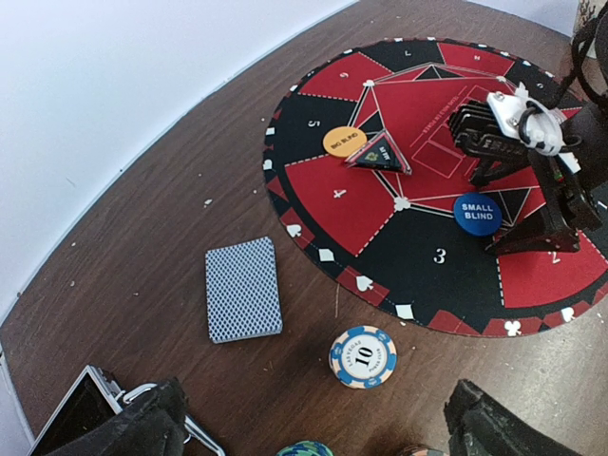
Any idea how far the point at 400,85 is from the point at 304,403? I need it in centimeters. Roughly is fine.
approx. 39 centimeters

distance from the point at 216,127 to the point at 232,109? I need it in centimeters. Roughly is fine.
approx. 4 centimeters

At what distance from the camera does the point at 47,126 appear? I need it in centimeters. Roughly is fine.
approx. 31 centimeters

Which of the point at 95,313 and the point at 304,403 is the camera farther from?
the point at 95,313

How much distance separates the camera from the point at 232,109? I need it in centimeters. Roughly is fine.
approx. 42 centimeters

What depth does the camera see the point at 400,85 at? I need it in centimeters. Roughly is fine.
approx. 39 centimeters

